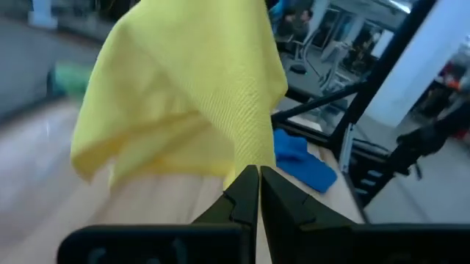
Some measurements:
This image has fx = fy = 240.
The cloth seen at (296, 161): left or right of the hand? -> right
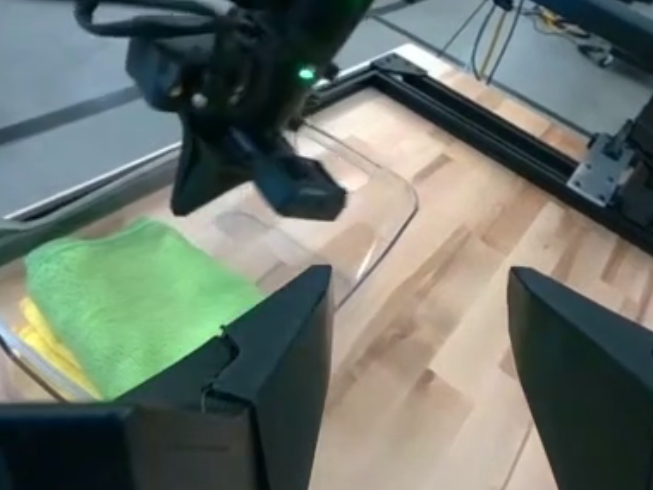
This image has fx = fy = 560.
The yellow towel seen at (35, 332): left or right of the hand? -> left
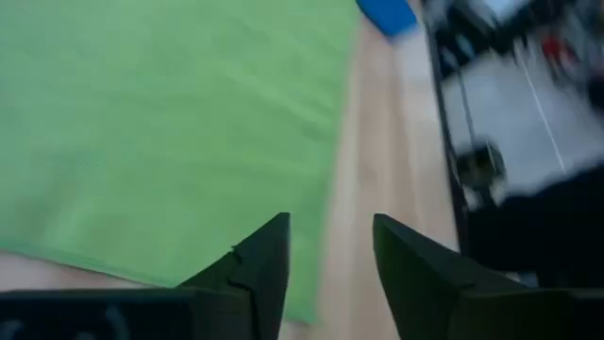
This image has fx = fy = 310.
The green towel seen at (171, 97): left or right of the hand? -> left
